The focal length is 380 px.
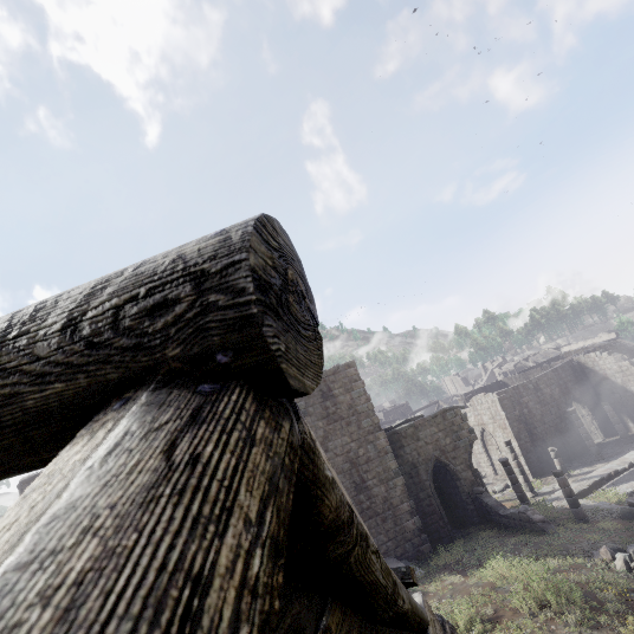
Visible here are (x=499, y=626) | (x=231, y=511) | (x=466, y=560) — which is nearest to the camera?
(x=231, y=511)

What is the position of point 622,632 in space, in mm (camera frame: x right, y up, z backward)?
(7813, -8058, -10553)

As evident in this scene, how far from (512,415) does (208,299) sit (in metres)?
36.5

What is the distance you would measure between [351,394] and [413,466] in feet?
18.2

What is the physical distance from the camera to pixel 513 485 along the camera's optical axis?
23.9 metres

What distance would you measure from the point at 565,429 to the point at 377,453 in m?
21.9

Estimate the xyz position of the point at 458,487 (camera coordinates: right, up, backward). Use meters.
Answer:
(8.58, -10.40, -24.25)

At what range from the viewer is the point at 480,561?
56.7 ft

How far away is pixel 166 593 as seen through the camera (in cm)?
38

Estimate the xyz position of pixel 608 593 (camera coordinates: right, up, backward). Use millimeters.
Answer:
(8777, -8314, -12348)

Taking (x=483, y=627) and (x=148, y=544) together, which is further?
(x=483, y=627)

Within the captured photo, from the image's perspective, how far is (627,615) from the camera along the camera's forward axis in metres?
11.3

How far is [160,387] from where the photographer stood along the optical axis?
28.0 inches

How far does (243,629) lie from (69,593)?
0.64ft

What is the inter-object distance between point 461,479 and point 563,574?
33.4ft

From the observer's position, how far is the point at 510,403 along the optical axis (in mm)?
32696

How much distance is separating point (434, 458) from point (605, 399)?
2211cm

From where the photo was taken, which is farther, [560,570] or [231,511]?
[560,570]

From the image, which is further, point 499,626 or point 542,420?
point 542,420

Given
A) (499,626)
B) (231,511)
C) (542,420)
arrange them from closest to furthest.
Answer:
(231,511), (499,626), (542,420)

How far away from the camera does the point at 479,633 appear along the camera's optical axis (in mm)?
11994

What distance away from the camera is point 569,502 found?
2070 cm

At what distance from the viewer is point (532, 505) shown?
81.7 ft
